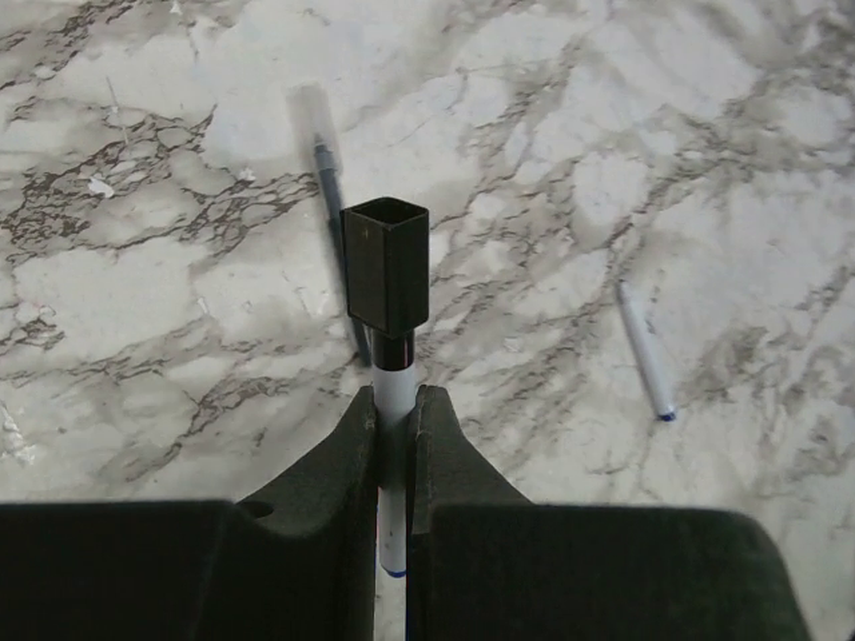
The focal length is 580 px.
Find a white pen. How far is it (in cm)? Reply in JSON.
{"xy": [635, 321], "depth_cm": 32.7}
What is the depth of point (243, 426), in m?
0.227
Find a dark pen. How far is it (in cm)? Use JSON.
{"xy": [323, 159], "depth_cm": 24.9}
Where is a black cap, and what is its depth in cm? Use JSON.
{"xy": [388, 221], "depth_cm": 10.2}
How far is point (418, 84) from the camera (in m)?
0.290
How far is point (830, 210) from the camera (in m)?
0.449
